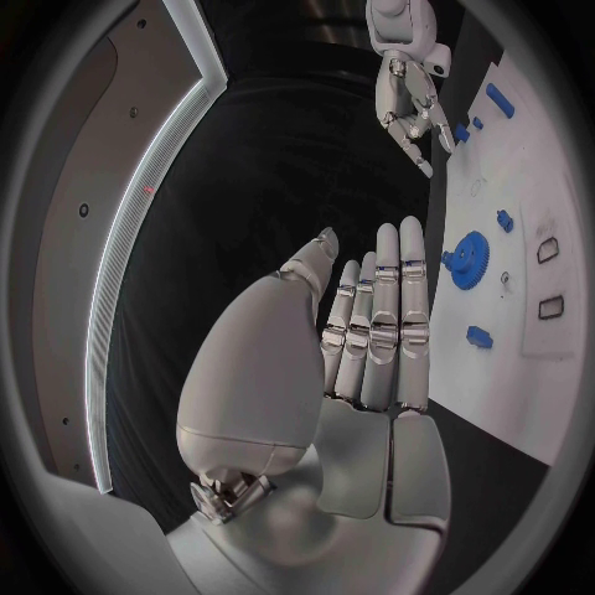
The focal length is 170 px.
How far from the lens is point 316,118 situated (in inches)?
25.77

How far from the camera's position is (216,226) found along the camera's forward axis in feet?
2.168

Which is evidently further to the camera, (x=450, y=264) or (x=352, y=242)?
(x=352, y=242)

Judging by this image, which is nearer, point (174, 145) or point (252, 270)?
point (252, 270)

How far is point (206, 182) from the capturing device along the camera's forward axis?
0.722 meters

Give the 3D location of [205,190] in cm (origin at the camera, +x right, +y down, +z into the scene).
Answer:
(-48.3, -43.8, 71.4)

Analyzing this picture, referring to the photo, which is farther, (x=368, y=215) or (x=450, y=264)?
(x=368, y=215)

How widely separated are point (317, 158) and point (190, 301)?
28.60 inches

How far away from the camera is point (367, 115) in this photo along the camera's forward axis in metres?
0.615

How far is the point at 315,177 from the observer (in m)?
0.609

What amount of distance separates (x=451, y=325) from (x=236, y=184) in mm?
835

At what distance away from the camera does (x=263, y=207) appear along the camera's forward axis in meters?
0.630

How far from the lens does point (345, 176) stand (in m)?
0.598

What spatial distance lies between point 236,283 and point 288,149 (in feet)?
1.734

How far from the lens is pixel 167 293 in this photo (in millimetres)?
662

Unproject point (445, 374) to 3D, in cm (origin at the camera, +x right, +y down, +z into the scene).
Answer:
(17.0, 7.2, 14.7)

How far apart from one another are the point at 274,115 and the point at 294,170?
0.389m
